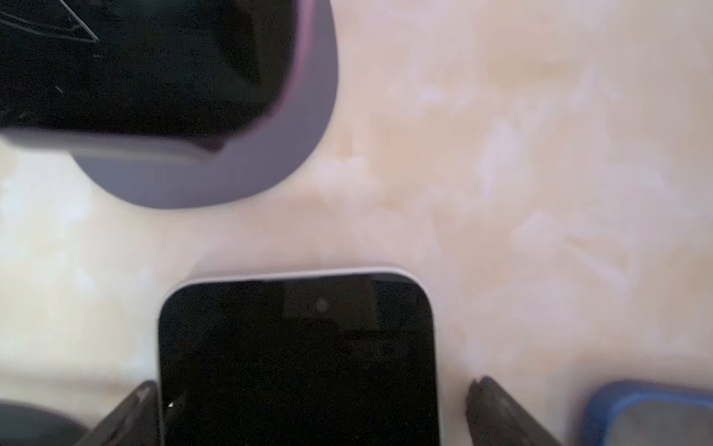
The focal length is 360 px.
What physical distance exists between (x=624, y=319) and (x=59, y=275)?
6.24 inches

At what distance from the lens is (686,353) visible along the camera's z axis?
0.111 metres

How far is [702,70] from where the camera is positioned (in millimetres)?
108

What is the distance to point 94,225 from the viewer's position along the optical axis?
94mm

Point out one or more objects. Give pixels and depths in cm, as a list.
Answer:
- white-edged phone [300,389]: 9.6 cm

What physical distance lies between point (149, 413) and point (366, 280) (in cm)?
6.1

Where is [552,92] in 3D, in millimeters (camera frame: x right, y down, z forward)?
(54, -35, 105)

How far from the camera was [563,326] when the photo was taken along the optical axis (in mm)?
107

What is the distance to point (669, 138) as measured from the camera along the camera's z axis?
108mm

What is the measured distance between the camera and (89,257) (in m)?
0.094

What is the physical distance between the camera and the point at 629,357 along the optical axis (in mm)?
109

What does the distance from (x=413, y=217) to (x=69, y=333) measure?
0.102 meters

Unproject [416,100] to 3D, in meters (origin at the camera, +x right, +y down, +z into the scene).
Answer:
(0.016, -0.033, 0.101)

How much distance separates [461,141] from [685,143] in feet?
0.202

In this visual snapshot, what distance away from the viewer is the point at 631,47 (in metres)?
0.106
